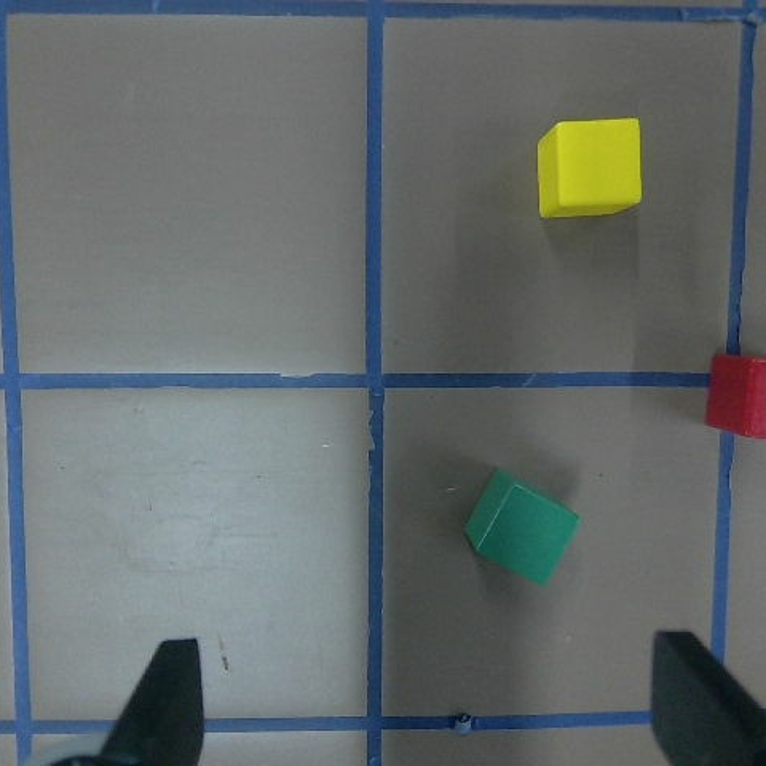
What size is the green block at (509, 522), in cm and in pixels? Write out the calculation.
Physical size ≈ 6.0 cm
Endpoints: (478, 505), (563, 552)
Size in pixels = √((563 - 478)² + (552 - 505)²) = 97 px
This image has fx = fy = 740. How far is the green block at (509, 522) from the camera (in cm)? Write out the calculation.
Depth = focal length · physical size / size in pixels = 740 · 6.0 / 97 = 45.8 cm
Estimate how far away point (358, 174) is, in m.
0.483
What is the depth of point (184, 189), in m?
0.480
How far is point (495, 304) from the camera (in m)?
0.492
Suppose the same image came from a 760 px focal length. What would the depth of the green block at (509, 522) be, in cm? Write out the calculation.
Depth = focal length · physical size / size in pixels = 760 · 6.0 / 97 = 47.0 cm
